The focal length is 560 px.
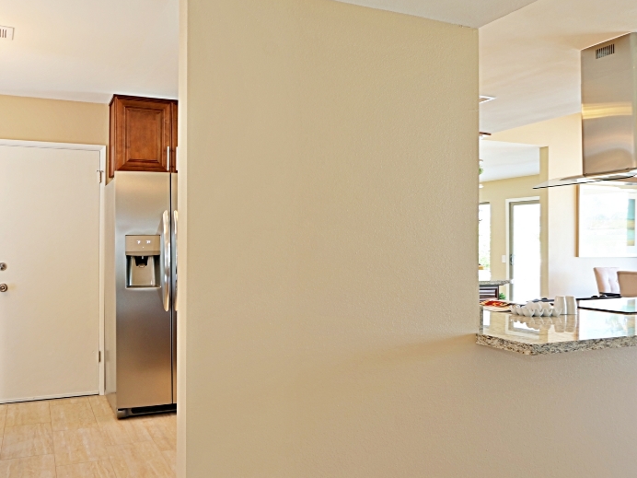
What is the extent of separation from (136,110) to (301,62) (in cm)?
260

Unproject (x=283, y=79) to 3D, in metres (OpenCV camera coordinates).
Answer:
(-0.13, -0.54, 1.88)

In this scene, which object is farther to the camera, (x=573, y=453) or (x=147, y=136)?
(x=147, y=136)

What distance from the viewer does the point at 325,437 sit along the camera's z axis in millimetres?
1948

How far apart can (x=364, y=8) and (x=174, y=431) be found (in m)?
2.81

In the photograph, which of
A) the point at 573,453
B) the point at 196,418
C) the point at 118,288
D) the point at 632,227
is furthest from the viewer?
the point at 632,227

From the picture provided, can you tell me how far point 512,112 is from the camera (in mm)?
4445

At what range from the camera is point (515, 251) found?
9.63 metres

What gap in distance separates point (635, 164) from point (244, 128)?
2.04 m

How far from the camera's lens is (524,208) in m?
9.55

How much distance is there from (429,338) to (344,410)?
44 cm

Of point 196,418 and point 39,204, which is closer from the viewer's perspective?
point 196,418

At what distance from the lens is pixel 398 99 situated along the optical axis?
2.10 metres

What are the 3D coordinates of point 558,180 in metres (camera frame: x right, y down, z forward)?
(1.16, -0.29, 2.94)

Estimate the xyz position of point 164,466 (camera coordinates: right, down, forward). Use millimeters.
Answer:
(-855, 1254, 2973)

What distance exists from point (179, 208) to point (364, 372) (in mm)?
876

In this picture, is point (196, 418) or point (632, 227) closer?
point (196, 418)

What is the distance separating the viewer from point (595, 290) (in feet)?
23.5

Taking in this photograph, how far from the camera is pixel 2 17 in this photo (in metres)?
2.60

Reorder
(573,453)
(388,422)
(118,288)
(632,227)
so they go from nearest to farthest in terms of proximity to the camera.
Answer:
(388,422) → (573,453) → (118,288) → (632,227)

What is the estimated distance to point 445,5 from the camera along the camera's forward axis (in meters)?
2.08

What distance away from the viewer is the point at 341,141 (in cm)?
199

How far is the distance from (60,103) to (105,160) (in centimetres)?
57
